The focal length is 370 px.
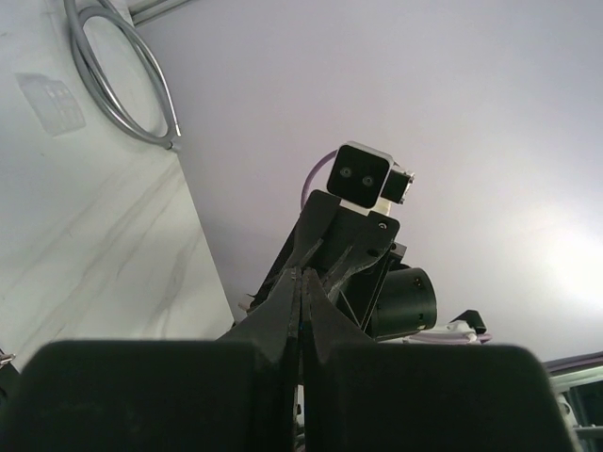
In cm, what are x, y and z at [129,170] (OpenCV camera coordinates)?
(-26.5, -8.8, 56.6)

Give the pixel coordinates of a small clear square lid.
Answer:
(52, 100)

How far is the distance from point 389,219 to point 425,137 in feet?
1.78

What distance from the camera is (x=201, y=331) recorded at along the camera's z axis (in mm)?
622

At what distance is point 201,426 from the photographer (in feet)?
0.12

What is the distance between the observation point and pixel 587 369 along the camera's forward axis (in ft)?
2.44

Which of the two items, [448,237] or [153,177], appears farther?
[448,237]

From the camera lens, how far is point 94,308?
0.41 metres

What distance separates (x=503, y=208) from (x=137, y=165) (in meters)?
0.69

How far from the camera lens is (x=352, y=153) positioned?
0.928 feet

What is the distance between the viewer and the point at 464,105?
27.95 inches

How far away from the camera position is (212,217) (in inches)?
30.85

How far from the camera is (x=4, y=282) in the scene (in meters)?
0.32

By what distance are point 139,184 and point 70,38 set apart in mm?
223

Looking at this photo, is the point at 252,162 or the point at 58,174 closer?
the point at 58,174

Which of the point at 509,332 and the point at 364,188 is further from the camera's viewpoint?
the point at 509,332

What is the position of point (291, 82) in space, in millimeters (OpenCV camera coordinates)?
(-19, -293, 742)

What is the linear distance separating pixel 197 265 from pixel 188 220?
9.0 centimetres
